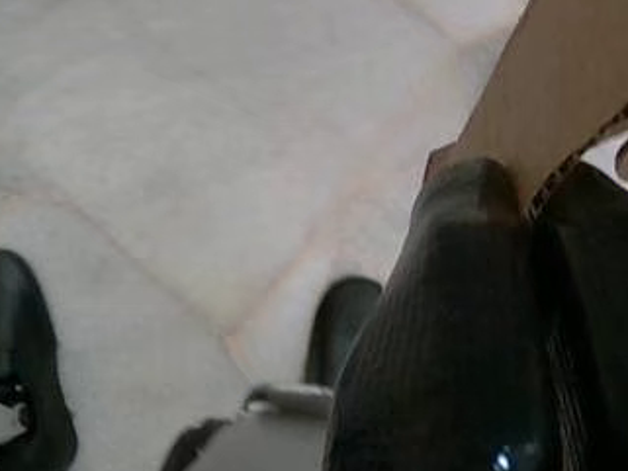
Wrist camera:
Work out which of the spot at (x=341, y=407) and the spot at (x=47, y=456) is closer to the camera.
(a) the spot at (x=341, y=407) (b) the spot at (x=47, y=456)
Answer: a
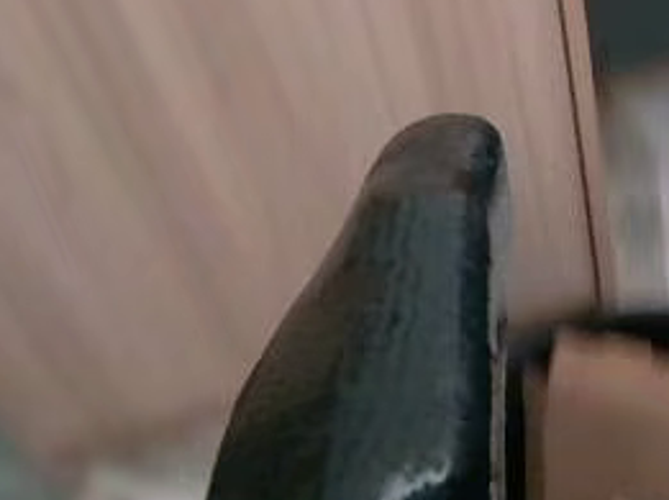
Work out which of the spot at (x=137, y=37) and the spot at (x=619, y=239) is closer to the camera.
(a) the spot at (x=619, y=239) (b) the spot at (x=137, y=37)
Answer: b
